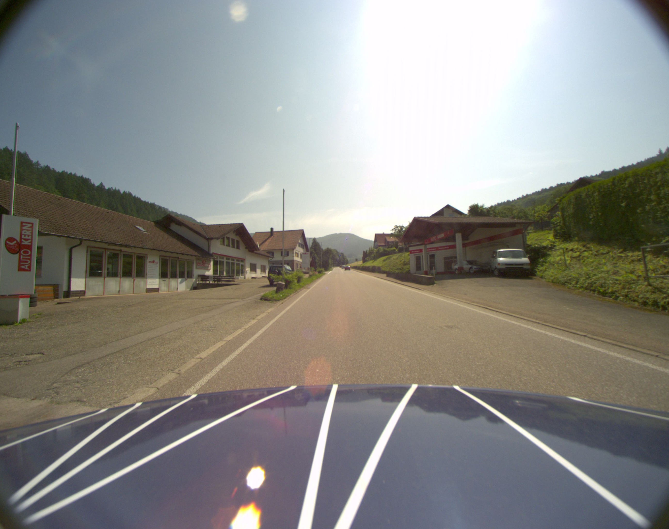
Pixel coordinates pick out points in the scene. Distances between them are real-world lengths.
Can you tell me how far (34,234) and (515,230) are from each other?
2902 cm

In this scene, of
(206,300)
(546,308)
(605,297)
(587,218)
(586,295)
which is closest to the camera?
(546,308)

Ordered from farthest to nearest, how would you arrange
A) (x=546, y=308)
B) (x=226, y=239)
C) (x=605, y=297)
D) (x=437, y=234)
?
(x=226, y=239)
(x=437, y=234)
(x=605, y=297)
(x=546, y=308)

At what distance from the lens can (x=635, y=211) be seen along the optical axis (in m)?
9.56

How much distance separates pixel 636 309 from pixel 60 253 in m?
25.8

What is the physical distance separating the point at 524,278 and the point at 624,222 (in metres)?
6.16

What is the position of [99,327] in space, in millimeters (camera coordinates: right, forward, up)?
(-7225, 7176, -1856)

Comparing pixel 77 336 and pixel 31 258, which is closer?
pixel 77 336

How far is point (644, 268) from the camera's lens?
7543 millimetres

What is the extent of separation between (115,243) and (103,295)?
11.2 ft

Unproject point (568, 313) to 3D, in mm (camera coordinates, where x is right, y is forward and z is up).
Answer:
(6843, 6917, -1359)

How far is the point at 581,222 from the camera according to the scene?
14.6 metres

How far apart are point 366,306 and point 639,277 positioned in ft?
31.0

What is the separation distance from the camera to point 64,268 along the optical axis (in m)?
13.3

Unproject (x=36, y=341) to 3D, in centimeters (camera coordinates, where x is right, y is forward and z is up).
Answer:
(-751, 590, -187)

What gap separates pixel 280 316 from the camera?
8.15 meters

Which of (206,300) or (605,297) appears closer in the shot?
(605,297)

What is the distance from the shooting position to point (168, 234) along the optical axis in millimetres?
25160

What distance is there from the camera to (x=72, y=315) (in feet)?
30.5

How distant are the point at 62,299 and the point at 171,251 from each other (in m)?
7.86

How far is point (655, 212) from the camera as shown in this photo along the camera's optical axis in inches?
328

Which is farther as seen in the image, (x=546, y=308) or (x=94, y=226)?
(x=94, y=226)

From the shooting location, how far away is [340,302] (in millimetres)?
10611
